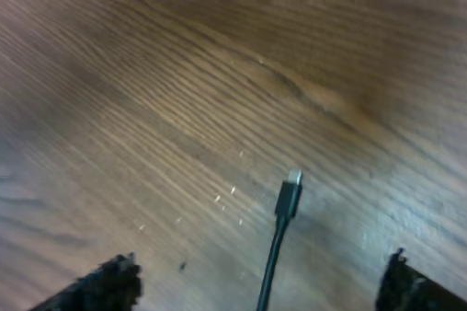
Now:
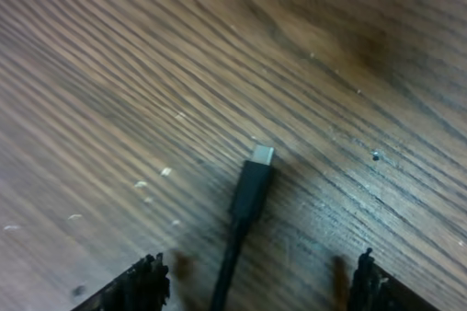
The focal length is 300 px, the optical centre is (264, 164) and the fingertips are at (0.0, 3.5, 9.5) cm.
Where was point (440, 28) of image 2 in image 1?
[416, 84]
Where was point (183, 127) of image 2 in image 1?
[242, 161]
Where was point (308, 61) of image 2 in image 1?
[323, 113]
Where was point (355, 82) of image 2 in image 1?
[355, 124]
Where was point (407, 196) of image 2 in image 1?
[394, 201]
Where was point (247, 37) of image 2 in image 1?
[282, 99]
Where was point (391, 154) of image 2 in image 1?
[382, 173]
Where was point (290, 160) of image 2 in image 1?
[314, 180]
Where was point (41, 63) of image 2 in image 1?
[155, 125]
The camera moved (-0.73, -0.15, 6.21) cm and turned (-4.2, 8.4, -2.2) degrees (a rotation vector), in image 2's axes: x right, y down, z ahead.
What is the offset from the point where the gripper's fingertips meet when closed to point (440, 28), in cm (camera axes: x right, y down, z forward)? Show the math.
In image 1: (416, 84)
Lens distortion: small
With the camera's turn undone = (416, 84) rotated by (4.2, -8.4, 2.2) degrees = (370, 71)
Parallax in x = 370 − 440 = -70 px
Pixels from centre = 370 − 264 = 106 px
Depth = (focal length × move right − pixels from centre × move ahead) / parallax = (300 × (-0.73) − 106 × 6.21) / (-70) = (-219 − 658.26) / (-70) = -877.26 / (-70) = 12.5 cm
Right of the camera ≈ 7.5 cm
Down from the camera ≈ -5.8 cm
From the fingertips = (right, down, depth) − fingertips = (7.5, -5.8, 12.5) − (0.0, 3.5, 9.5) = (7.5, -9.3, 3.0) cm
Between the fingers? no
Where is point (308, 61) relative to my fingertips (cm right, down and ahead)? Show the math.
In image 1: (323, 113)
Lens distortion: small
With the camera's turn undone = (323, 113) rotated by (4.2, -8.4, 2.2) degrees = (281, 93)
Parallax in y = 93 − 61 = 32 px
Pixels from centre = 93 − 164 = -71 px
Depth = (focal length × move down − pixels from centre × move ahead) / parallax = (300 × (-0.15) − (-71) × 6.21) / 32 = (-45 − (-440.91)) / 32 = 395.91 / 32 = 12.4 cm
Right of the camera = (x − centre x) × depth / focal length = (308 − 264) × 12.4 / 300 = 1.8 cm
Down from the camera = (y − centre y) × depth / focal length = (61 − 164) × 12.4 / 300 = -4.3 cm
From the fingertips = (right, down, depth) − fingertips = (1.8, -4.3, 12.4) − (0.0, 3.5, 9.5) = (1.8, -7.8, 2.9) cm
Between the fingers? no
